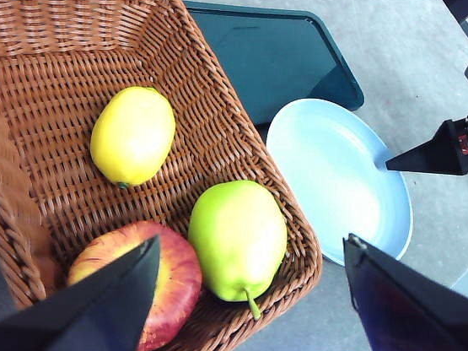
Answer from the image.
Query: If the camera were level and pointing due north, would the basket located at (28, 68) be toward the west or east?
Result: west
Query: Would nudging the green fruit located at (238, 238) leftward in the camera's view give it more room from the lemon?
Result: no
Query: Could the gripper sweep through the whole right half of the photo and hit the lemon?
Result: no
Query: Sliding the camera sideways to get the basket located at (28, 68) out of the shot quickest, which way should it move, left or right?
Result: right
